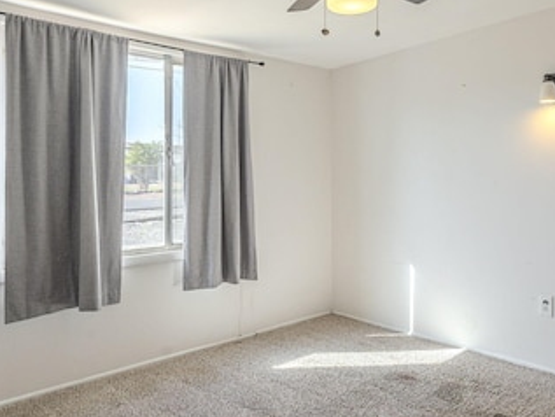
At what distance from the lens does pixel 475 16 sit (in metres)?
2.96

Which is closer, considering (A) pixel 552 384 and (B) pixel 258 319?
(A) pixel 552 384

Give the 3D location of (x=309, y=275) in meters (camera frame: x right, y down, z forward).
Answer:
(0.31, 0.59, 4.49)

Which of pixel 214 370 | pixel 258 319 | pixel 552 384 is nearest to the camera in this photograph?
pixel 552 384

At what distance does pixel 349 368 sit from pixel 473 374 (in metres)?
0.80

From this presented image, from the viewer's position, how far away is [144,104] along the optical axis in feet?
11.8

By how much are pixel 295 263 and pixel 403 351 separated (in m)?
1.25

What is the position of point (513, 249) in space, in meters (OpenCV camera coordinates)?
(1.59, 0.28, 3.12)

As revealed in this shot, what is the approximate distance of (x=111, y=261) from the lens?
3.38 metres

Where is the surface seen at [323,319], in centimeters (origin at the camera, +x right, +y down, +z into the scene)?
(43, 97, 444)

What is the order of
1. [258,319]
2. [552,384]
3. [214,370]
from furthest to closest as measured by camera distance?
[258,319] → [214,370] → [552,384]

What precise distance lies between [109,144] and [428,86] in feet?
7.54

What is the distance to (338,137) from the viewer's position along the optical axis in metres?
4.48

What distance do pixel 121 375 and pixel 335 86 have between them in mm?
2850

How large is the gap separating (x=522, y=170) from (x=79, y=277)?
2.84m

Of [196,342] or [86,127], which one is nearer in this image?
[86,127]

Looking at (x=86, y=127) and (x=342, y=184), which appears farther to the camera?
(x=342, y=184)

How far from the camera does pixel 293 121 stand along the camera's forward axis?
14.1 feet

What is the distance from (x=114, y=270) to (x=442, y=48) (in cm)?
275

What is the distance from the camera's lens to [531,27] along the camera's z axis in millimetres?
2874

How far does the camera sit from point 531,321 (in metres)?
3.06

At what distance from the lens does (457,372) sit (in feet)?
10.2

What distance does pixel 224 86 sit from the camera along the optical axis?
3.77 metres
